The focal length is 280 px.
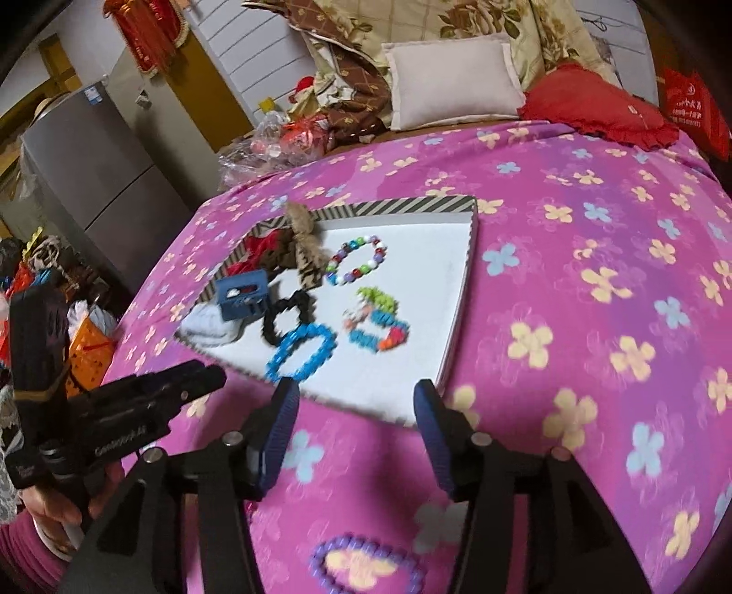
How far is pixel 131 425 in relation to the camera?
99 millimetres

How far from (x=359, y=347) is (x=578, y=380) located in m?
0.18

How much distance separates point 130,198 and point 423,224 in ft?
4.70

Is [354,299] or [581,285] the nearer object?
[581,285]

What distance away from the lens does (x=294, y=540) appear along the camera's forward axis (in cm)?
14.8

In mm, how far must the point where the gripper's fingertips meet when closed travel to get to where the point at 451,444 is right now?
60

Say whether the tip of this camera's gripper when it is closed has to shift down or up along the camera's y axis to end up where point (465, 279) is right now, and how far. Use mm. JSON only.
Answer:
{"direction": "up", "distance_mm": 62}

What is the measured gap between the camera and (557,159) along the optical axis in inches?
11.49

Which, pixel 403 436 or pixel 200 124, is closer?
pixel 403 436

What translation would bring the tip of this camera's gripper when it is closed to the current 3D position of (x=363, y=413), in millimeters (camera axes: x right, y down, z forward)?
(7, 36, 65)

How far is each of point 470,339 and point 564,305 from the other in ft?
0.28

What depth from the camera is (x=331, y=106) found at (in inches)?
28.13

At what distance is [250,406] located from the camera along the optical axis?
242 mm

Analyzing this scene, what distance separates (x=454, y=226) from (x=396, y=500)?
0.26m

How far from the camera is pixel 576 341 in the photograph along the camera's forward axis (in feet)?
0.51

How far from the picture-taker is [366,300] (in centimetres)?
24.6

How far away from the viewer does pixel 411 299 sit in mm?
243

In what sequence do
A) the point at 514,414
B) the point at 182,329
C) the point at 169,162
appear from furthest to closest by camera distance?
the point at 169,162, the point at 182,329, the point at 514,414

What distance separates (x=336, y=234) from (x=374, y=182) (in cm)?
13.8

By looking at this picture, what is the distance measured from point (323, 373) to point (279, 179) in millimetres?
642

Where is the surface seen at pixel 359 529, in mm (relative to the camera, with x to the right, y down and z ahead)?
(4, 141, 141)

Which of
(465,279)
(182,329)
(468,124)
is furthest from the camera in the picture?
(468,124)

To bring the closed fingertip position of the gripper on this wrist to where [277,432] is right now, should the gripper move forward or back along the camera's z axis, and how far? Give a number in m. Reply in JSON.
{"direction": "back", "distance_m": 0.040}

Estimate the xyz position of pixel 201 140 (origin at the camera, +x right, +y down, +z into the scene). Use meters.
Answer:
(-0.848, -0.969, 1.184)

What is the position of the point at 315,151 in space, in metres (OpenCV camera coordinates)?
(-0.112, -0.488, 0.738)

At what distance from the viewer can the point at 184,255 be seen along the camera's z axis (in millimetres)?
639

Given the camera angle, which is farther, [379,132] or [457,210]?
[379,132]
